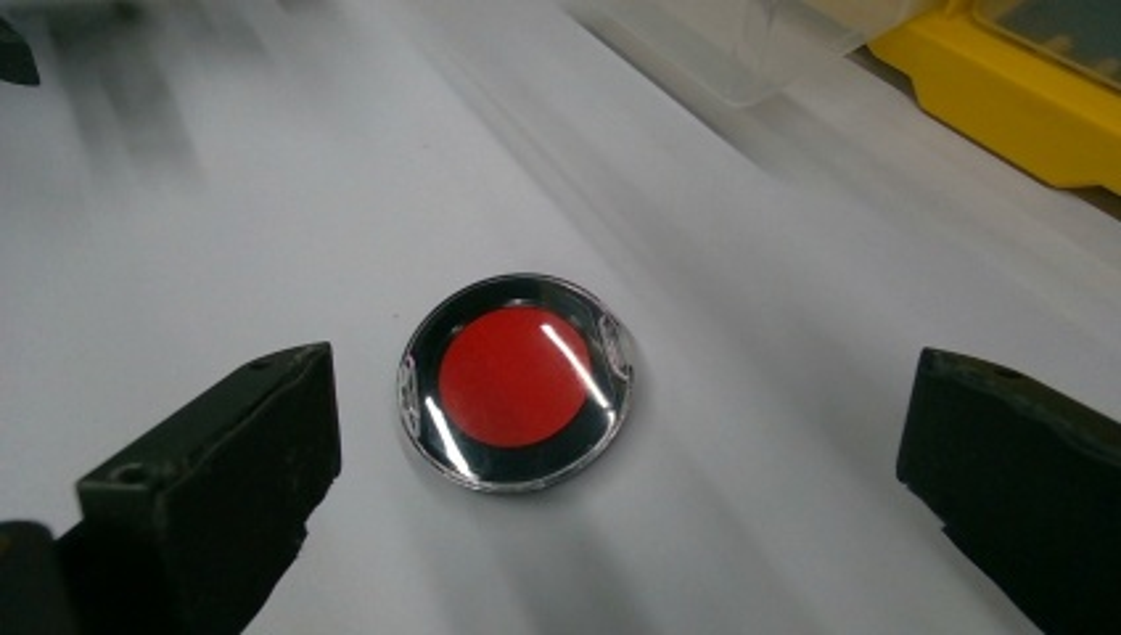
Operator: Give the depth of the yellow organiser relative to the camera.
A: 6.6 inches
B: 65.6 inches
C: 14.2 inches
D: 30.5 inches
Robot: A
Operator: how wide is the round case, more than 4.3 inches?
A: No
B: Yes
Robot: A
